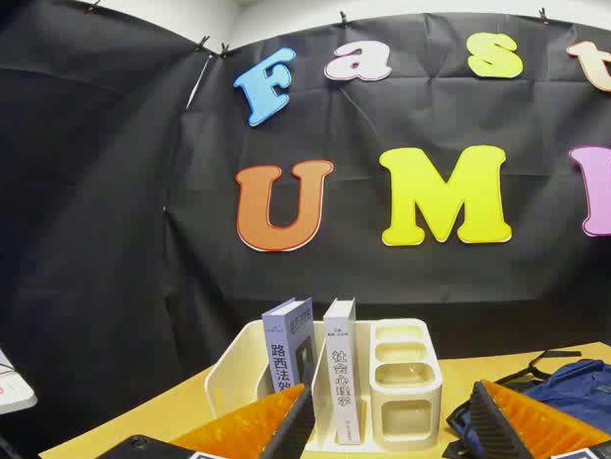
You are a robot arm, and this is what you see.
Is the bookshelf located at (x=402, y=382) farther from the camera than pixel (x=590, y=298), or is it the other way around?
pixel (x=590, y=298)
please estimate depth for pixel (x=350, y=405)
about 38.5 centimeters
Of the two, pixel (x=243, y=427) and pixel (x=442, y=426), which is closest to the camera?
pixel (x=243, y=427)
Tell me if pixel (x=607, y=304) is farther away than pixel (x=205, y=78). (yes/no)
no
In this image, is pixel (x=256, y=250) over 200 centimeters away from the camera? (yes/no)
no
